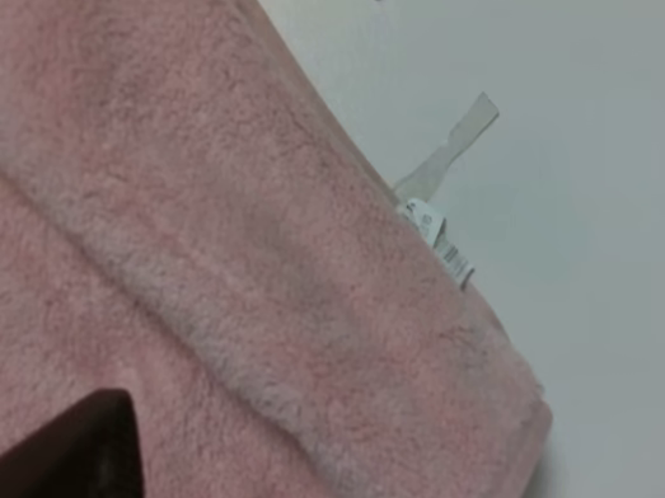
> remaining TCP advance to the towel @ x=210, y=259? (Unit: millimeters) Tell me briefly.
46 mm in the pointing direction.
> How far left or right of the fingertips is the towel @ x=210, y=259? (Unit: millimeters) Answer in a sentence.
I'd say 44 mm left.
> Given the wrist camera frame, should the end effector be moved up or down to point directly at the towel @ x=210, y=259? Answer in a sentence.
Camera frame says up.
